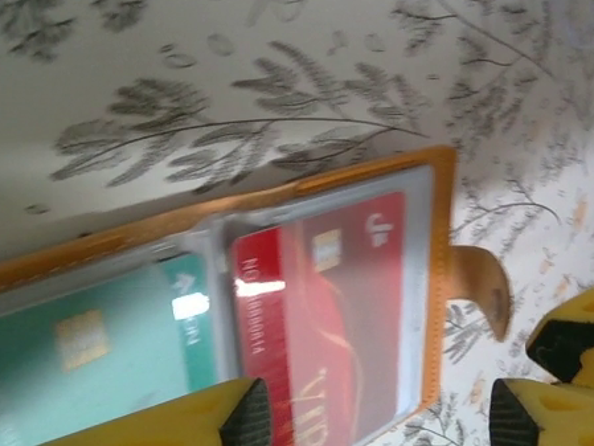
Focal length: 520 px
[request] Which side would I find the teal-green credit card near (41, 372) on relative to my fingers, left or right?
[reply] That's left.
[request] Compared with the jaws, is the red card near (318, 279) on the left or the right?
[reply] Left, no doubt.
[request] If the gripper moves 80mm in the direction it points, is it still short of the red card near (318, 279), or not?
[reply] no
